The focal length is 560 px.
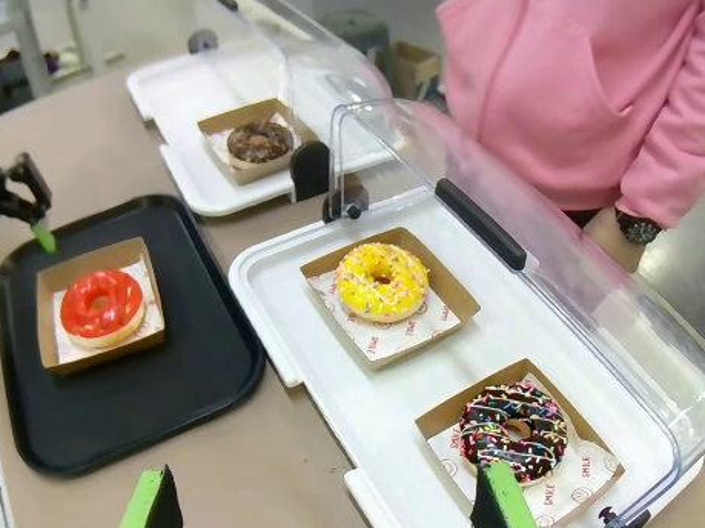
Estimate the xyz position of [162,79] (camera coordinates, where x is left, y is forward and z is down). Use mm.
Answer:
(343, 934, -338)

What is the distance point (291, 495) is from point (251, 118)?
56.6cm

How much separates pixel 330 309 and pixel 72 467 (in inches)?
11.67

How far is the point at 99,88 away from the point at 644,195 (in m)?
0.921

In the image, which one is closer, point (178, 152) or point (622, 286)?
point (622, 286)

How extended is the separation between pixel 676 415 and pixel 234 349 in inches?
15.82

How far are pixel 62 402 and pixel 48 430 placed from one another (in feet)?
0.107

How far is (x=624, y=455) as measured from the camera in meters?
0.450

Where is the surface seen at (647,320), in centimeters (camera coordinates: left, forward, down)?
(-20.4, 34.7, 3.6)

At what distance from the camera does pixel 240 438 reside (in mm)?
473

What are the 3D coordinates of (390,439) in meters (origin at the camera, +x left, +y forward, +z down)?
(-0.033, 0.467, 0.153)

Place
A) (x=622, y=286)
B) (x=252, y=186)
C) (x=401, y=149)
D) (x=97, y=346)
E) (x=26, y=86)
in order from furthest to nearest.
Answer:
(x=26, y=86)
(x=252, y=186)
(x=97, y=346)
(x=401, y=149)
(x=622, y=286)

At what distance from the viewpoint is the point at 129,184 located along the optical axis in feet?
2.387

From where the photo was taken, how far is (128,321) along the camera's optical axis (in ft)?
1.726

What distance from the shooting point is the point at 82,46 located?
8.447ft

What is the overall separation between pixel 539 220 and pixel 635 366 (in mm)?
131

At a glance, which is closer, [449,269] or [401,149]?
[401,149]

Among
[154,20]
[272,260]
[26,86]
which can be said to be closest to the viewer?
[272,260]

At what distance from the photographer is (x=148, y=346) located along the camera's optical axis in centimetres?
53.7

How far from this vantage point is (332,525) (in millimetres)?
418

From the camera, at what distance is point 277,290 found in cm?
58.5

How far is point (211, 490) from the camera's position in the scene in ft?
1.434

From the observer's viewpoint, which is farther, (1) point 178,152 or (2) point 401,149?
(1) point 178,152
